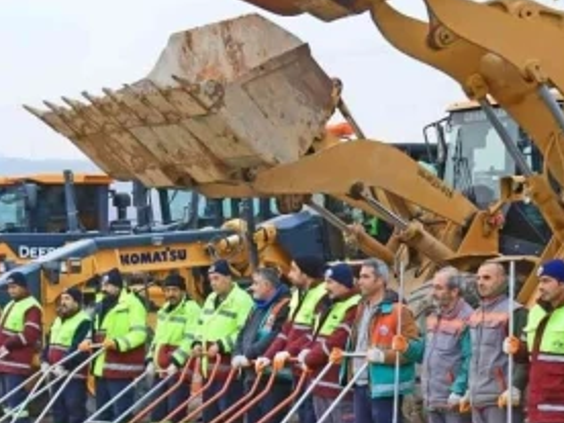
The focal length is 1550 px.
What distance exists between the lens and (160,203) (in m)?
19.1

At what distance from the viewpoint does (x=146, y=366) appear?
1336 centimetres

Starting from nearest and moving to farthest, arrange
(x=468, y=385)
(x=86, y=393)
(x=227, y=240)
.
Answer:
(x=468, y=385) < (x=86, y=393) < (x=227, y=240)

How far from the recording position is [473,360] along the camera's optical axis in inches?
387

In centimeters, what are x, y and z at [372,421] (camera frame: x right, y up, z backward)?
(63, -146, -1083)

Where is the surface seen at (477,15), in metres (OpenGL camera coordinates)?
(1.32, 1.33, -10.67)

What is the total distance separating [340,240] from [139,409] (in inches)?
184

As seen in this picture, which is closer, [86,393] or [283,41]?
[283,41]

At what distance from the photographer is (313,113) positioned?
10.5m

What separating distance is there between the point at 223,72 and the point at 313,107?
65 centimetres

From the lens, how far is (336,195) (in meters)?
11.2

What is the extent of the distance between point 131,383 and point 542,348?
479 cm

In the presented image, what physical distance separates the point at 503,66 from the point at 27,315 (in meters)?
5.48

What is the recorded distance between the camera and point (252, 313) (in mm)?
12195

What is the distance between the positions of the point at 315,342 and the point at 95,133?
2.28m

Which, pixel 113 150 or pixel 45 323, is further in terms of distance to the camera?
pixel 45 323

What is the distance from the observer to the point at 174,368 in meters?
12.6

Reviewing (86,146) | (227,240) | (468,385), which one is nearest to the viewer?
(468,385)

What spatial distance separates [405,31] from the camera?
10.7 m

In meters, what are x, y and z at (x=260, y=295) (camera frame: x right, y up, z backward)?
(-0.17, -0.65, -12.11)

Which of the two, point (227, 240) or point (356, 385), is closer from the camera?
point (356, 385)

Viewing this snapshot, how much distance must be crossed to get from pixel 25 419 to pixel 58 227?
635 centimetres

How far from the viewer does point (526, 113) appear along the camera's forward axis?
37.2ft
